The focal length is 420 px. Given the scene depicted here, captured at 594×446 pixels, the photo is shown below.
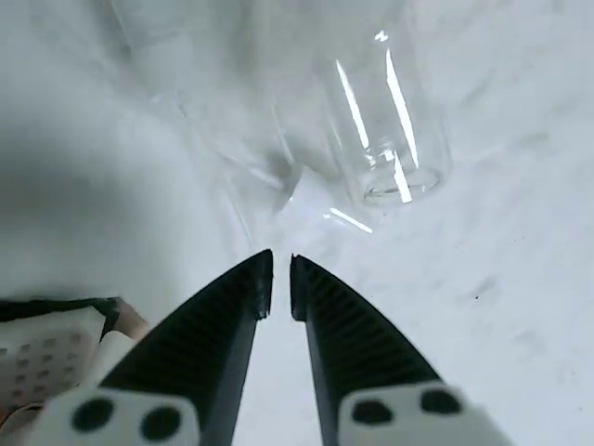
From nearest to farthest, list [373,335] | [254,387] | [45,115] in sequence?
[373,335], [45,115], [254,387]

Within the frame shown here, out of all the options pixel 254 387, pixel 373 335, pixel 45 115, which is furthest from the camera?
pixel 254 387

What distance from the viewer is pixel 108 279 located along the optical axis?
0.206 meters

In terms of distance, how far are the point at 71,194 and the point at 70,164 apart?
14mm

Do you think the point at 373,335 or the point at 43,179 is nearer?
the point at 373,335

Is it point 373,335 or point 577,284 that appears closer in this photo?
point 373,335

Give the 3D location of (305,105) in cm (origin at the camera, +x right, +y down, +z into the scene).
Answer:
(0.0, -5.2, 18.3)

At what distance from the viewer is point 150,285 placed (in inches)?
8.37

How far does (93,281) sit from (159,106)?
0.091 metres

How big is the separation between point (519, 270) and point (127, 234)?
191mm

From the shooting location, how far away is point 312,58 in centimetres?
17.6

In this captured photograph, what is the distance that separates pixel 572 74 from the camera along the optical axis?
0.184 meters

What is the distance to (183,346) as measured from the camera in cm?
9.6

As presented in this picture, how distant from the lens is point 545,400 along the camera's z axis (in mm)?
231

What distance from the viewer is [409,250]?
0.657 feet

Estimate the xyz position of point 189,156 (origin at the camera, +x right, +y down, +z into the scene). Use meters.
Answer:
(-0.053, -0.030, 0.190)

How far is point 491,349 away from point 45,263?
0.731 feet

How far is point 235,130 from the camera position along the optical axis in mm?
186

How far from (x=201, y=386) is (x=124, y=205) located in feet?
0.436

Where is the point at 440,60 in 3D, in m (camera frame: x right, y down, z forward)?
(0.057, -0.069, 0.177)

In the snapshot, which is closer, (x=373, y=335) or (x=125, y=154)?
(x=373, y=335)

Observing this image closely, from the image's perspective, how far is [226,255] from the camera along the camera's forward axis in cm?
21.2

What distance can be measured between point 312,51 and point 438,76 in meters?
0.055
